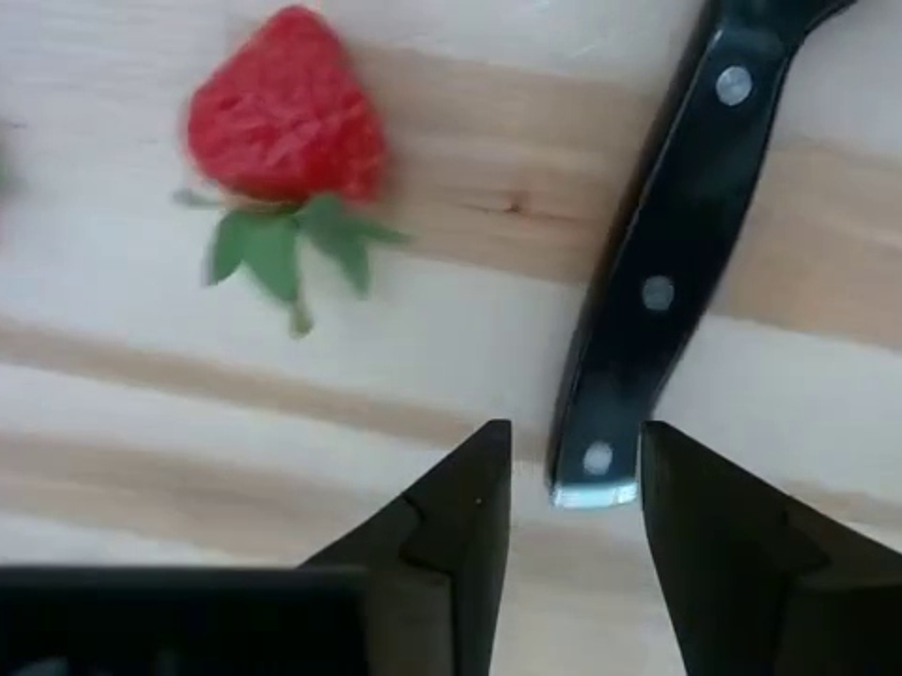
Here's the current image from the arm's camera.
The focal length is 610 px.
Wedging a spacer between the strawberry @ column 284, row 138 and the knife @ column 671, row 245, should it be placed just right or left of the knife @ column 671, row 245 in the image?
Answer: left
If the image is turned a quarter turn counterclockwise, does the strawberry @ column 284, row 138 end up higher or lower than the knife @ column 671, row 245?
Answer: lower
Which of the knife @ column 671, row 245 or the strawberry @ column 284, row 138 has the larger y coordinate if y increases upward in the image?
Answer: the strawberry
